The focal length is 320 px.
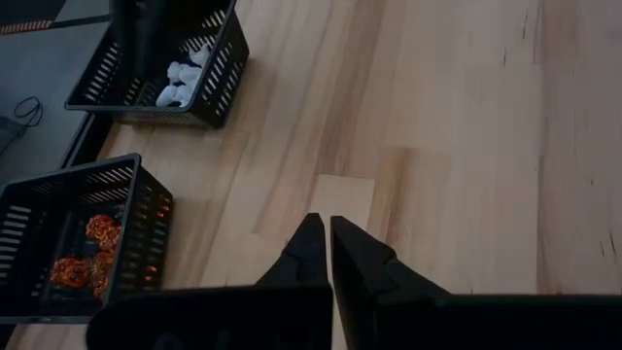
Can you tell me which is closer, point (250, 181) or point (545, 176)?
point (545, 176)

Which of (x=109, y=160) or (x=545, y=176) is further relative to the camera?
(x=109, y=160)

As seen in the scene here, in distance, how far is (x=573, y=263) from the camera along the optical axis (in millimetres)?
156

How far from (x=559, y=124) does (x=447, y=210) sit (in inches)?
3.23

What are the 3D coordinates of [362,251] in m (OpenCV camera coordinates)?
(0.012, 0.018, 0.078)

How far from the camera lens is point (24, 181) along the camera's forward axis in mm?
260

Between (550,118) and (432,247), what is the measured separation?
0.10 meters

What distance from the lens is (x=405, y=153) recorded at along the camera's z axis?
0.21 m

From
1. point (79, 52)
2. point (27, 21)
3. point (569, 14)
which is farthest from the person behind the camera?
point (27, 21)

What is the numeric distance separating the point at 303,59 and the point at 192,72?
11.0 cm

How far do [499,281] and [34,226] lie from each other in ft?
1.18

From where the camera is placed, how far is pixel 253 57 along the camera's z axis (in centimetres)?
29.5

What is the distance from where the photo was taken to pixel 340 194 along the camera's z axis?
21.3cm

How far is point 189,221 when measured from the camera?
0.25m

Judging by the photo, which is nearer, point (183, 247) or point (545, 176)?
point (545, 176)

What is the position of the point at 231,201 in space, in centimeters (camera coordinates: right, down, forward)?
(-6.2, 1.8, 24.1)

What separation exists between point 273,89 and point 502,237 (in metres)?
0.20

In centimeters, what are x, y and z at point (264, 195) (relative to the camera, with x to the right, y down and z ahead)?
(-3.6, 1.3, 23.3)

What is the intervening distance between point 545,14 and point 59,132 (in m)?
2.34

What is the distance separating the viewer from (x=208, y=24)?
0.28 meters

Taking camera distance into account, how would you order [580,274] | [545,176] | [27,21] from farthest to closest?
1. [27,21]
2. [545,176]
3. [580,274]

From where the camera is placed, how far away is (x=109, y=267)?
0.25 m

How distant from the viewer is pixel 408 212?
7.61 inches
